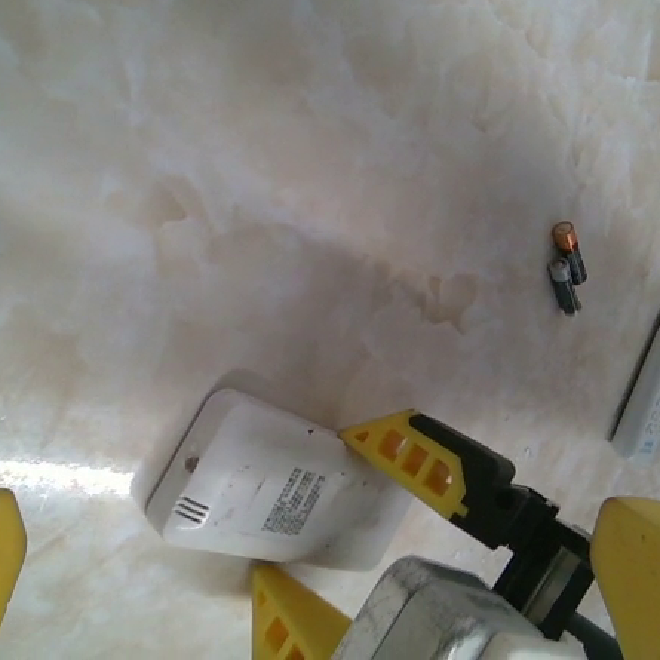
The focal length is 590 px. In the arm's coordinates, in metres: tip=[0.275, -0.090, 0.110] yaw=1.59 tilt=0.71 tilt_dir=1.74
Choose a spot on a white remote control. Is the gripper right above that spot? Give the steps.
White remote control: pixel (647, 411)
Where the gripper would land: (82, 337)
Gap right in the picture ≈ 0.396 m
Gap up in the picture ≈ -0.161 m
Picture right, in the arm's axes = (cos(yaw), sin(yaw)) = (cos(1.59), sin(1.59)) = (-0.019, 1.000)
Picture up, in the arm's axes = (-sin(yaw), cos(yaw)) = (-1.000, -0.019)
Move = gap right × picture right + gap up × picture up = 0.396 × (-0.019, 1.000) + (-0.161) × (-1.000, -0.019) = (0.153, 0.399) m
Goal = tip + move = (0.275, -0.090) + (0.153, 0.399) = (0.428, 0.309) m
Distance to move = √(0.153² + 0.399²) = 0.427 m
Lined up (within 0.02 m)? 0.427 ≥ 0.02, so no
